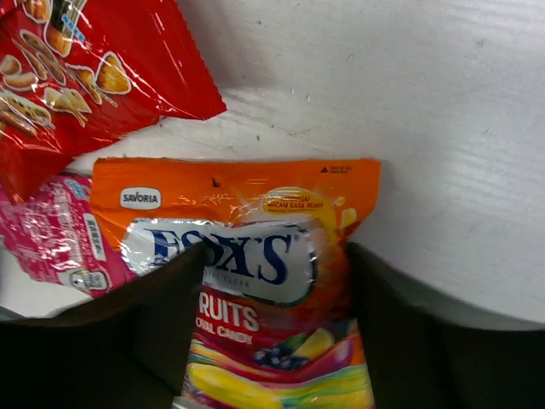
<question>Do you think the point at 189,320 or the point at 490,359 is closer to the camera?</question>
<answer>point at 490,359</answer>
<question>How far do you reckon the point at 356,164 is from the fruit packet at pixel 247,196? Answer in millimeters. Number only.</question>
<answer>43</answer>
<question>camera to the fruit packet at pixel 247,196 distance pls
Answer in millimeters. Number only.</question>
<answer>132</answer>
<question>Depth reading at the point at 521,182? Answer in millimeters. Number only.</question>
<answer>114</answer>
